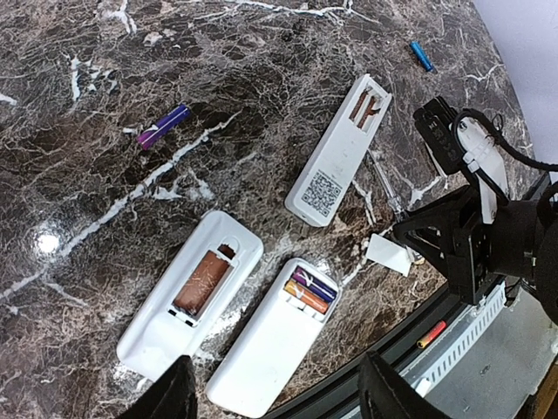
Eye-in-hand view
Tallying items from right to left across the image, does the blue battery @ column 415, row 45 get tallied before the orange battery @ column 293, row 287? yes
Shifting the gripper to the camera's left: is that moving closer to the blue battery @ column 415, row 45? no
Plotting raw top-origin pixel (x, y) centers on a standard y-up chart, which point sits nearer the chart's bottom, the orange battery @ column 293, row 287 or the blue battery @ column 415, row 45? the blue battery
